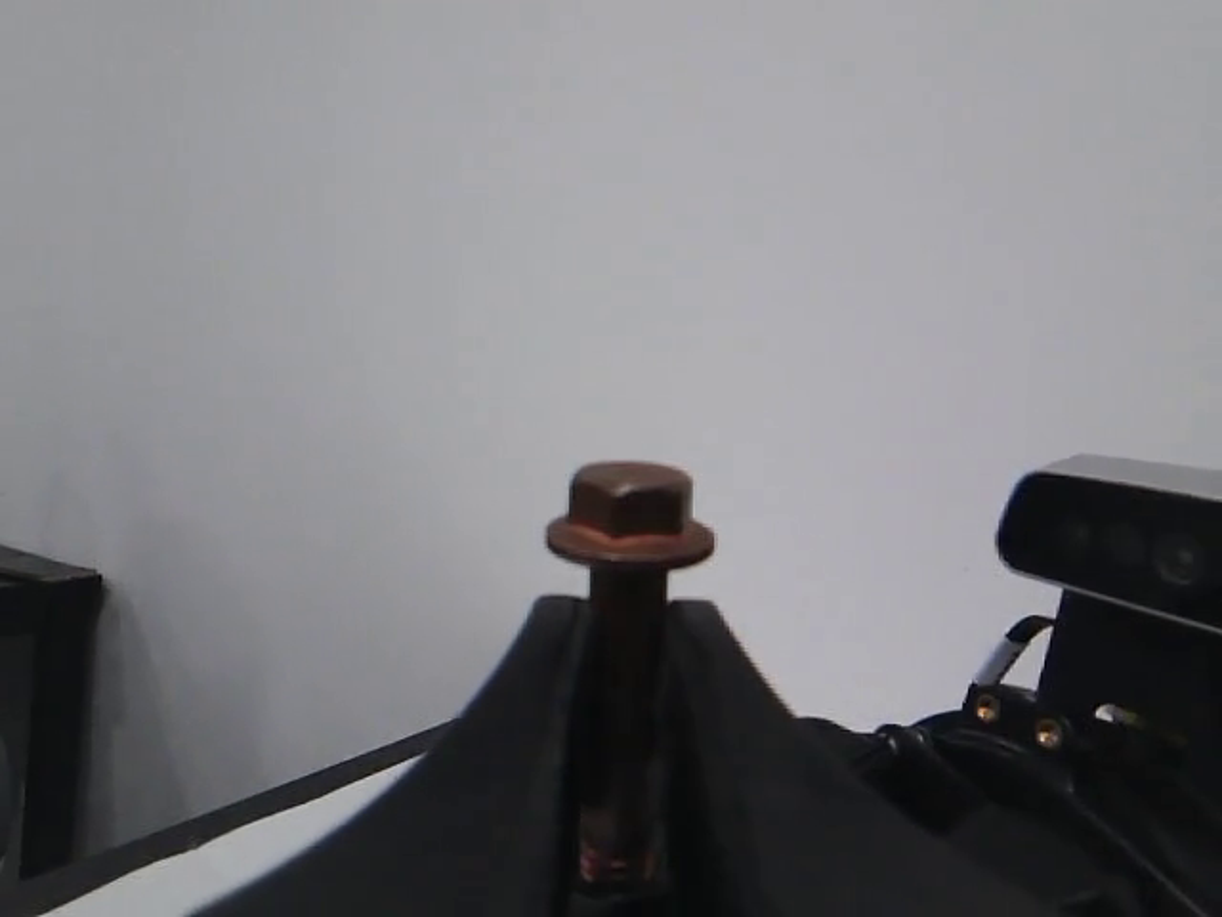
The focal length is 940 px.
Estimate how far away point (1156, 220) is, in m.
0.571
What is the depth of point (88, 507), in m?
1.386
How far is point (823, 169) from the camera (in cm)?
69.2
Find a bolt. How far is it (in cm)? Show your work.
Pixel: (631, 530)
Edges: (622, 462), (657, 820)
Size in the image = sqrt((657 - 622)^2 + (820 - 462)^2) = 360 px
Real size ≈ 4.1 cm
Distance = focal length * real size / size in the image = 940 * 4.1 / 360 = 10.7 cm
